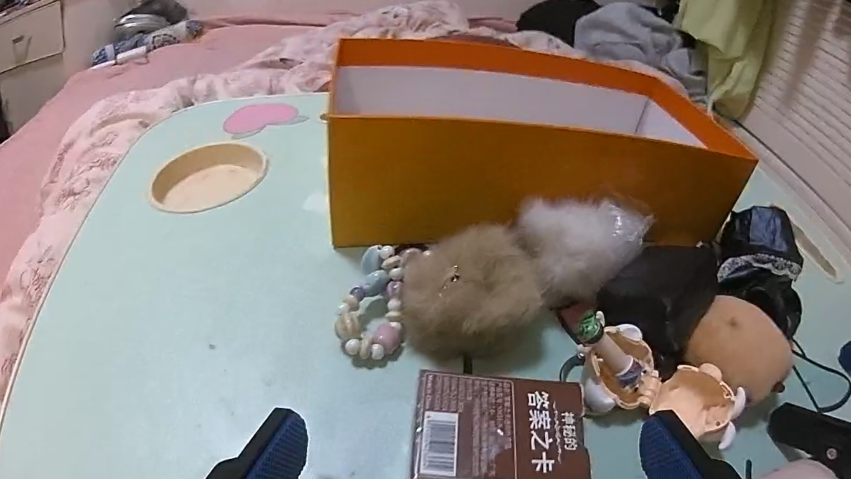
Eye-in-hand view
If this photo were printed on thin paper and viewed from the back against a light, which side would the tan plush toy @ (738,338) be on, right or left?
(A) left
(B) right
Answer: A
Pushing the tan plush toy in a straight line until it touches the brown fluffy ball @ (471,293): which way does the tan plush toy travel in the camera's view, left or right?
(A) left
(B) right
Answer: A
